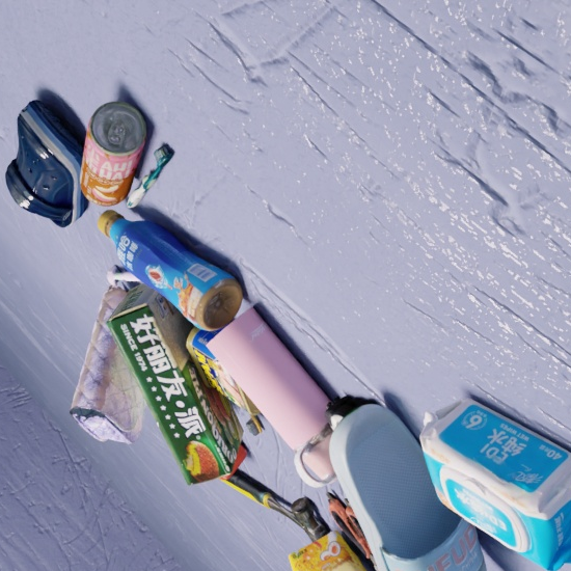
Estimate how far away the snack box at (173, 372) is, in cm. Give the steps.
Endpoints: (131, 289), (225, 476)
True span ≈ 25.9 cm
Span in the image = √((225 - 131)² + (476 - 289)²) = 209 px
Focal length ≈ 950 px
Distance from the camera = focal length × true span / span in the image = 950 × 25.9 / 209 = 117.7 cm
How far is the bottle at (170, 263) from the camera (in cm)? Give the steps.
Endpoints: (101, 213), (235, 317)
True span ≈ 18.8 cm
Span in the image = √((235 - 101)² + (317 - 213)²) = 170 px
Distance from the camera = focal length × true span / span in the image = 950 × 18.8 / 170 = 105.1 cm
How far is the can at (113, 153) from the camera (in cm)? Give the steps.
Endpoints: (124, 101), (102, 207)
True span ≈ 11.0 cm
Span in the image = √((124 - 102)² + (207 - 101)²) = 108 px
Distance from the camera = focal length × true span / span in the image = 950 × 11.0 / 108 = 96.8 cm
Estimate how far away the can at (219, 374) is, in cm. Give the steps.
Endpoints: (208, 330), (250, 415)
True span ≈ 11.0 cm
Span in the image = √((250 - 208)² + (415 - 330)²) = 95 px
Distance from the camera = focal length × true span / span in the image = 950 × 11.0 / 95 = 110.0 cm
